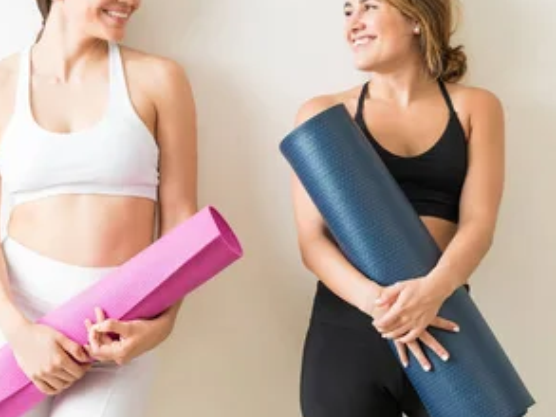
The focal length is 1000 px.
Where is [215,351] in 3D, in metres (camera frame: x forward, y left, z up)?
(2.16, 0.13, -0.30)

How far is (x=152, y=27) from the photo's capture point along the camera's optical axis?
212 cm

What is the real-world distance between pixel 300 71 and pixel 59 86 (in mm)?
503

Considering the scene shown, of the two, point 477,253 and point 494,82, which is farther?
point 494,82

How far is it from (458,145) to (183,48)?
2.06 ft

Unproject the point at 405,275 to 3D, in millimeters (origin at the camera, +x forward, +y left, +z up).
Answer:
(1716, -219, -116)

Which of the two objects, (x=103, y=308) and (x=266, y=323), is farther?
(x=266, y=323)

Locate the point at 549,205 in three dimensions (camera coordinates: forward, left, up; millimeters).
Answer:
(2166, -597, 5)

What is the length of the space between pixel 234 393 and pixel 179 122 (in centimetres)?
60

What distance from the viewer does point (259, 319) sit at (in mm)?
2167

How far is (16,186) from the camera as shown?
1.94 metres

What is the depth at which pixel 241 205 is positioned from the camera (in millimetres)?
2152

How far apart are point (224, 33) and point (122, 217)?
0.48m

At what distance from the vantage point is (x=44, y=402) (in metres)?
1.92

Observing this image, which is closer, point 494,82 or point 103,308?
point 103,308

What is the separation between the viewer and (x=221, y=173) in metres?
2.15

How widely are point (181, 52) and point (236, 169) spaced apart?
275mm

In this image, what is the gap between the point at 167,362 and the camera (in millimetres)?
2155

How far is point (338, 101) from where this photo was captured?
6.60 ft

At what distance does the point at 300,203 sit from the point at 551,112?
63 cm

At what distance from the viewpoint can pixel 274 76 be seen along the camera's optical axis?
2.13 metres
